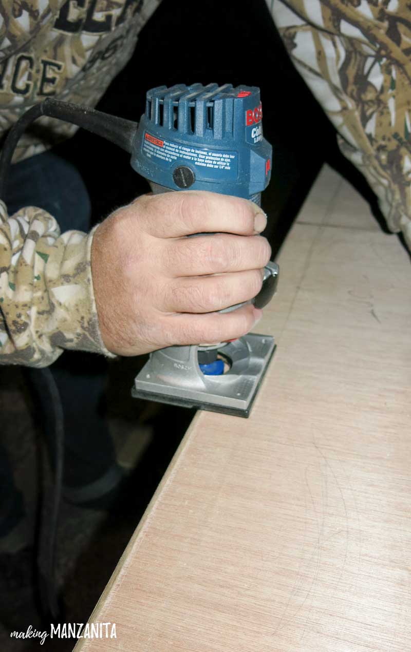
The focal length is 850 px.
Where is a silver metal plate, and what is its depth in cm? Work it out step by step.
Location: (201, 388)
Opposite edges: (132, 389), (266, 368)
Apparent span = √((266 − 132)² + (389 − 368)²) = 136 px
True span ≈ 9.7 cm
Depth = focal length × true span ÷ apparent span = 850 × 9.7 ÷ 136 = 60.6 cm
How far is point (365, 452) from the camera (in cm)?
55.3
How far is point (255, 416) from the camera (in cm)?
58.4
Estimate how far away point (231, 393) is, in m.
0.588
